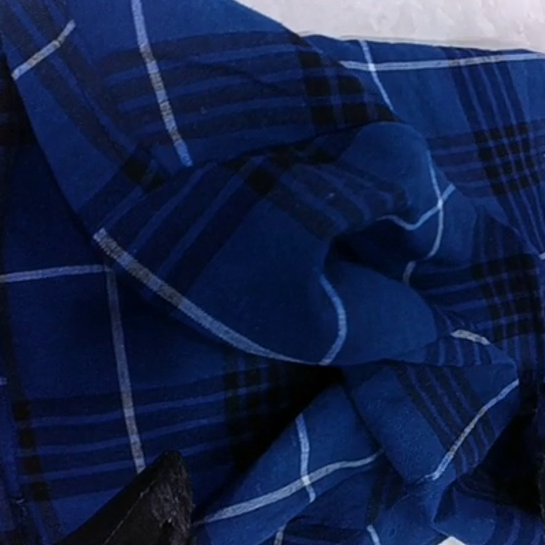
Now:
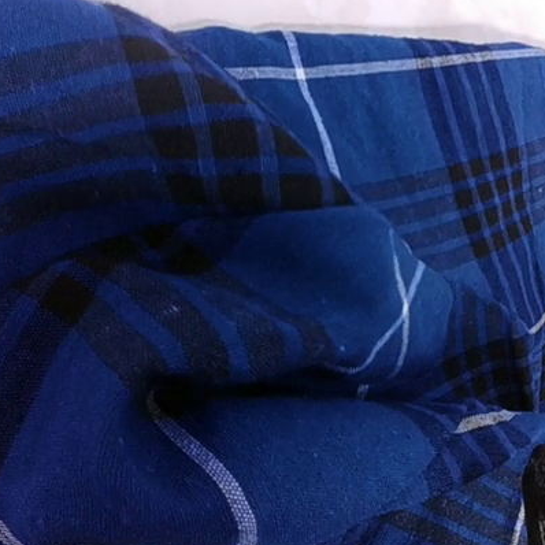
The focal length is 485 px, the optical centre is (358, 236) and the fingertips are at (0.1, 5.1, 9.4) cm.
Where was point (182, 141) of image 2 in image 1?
[321, 87]
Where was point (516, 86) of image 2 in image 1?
[523, 80]
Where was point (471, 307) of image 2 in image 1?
[491, 227]
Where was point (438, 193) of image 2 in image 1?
[466, 149]
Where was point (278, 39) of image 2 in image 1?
[356, 44]
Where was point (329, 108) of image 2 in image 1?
[391, 89]
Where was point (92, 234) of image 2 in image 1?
[264, 142]
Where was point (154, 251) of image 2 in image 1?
[301, 152]
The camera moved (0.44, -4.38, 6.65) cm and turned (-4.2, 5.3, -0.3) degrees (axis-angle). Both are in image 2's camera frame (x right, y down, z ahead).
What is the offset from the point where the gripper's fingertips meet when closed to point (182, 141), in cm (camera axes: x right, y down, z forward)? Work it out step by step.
Same point in image 1: (321, 87)
Lens distortion: noticeable, but triangulation still works here
Without the rotation = (321, 87) rotated by (4.2, -5.3, 0.3) degrees = (275, 45)
Shift in y = 45 − 141 = -96 px
Pixels from centre = 45 − 236 = -191 px
Depth = (focal length × move down − pixels from centre × move ahead) / shift = (485 × (-4.38) − (-191) × 6.65) / (-96) = (-2124.3 − (-1270.15)) / (-96) = -854.15 / (-96) = 8.9 cm
Right of the camera ≈ -3.4 cm
Down from the camera ≈ -1.8 cm
Offset = (right, down, depth) − fingertips = (-3.4, -1.8, 8.9) − (0.1, 5.1, 9.4) = (-3.5, -6.9, -0.5) cm
Between the fingers? no
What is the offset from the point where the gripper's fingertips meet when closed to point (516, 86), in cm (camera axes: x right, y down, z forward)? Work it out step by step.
Same point in image 1: (523, 80)
Lens distortion: too large to triangulate
Depth by eye ≈ 18.2 cm
Right of the camera ≈ 6.4 cm
Down from the camera ≈ -6.0 cm
Offset = (right, down, depth) − fingertips = (6.4, -6.0, 18.2) − (0.1, 5.1, 9.4) = (6.3, -11.1, 8.8) cm
Between the fingers? no
